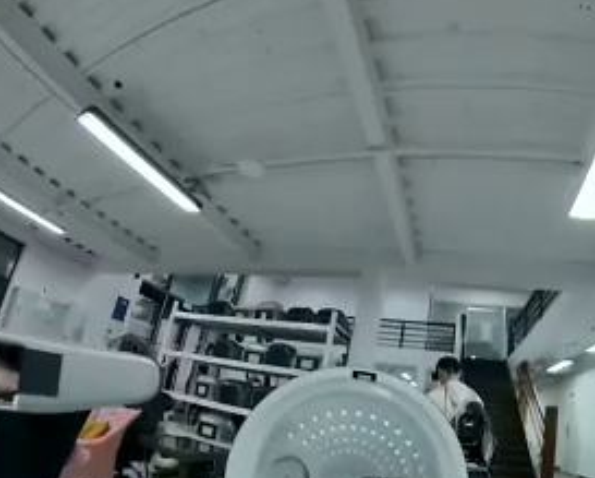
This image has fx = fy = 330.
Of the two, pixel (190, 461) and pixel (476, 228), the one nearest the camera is pixel (190, 461).
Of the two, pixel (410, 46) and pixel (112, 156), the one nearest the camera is pixel (410, 46).
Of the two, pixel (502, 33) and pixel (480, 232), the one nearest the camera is pixel (502, 33).
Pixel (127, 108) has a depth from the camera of 251 cm.
